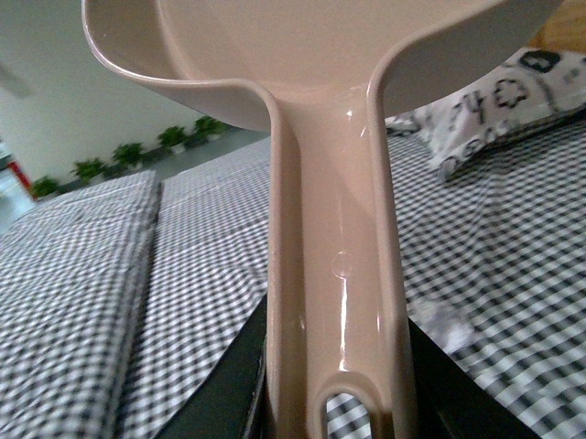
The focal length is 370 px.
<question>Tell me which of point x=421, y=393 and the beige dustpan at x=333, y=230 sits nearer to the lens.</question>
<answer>Point x=421, y=393.</answer>
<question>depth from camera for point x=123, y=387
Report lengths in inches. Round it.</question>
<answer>About 22 in.</answer>
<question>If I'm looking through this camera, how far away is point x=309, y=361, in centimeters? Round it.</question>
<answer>About 8 cm.</answer>
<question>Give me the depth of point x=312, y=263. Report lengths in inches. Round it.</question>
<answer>About 4 in.</answer>
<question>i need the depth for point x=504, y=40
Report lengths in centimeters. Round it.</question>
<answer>About 11 cm.</answer>
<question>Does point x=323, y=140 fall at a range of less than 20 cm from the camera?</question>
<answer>Yes.</answer>
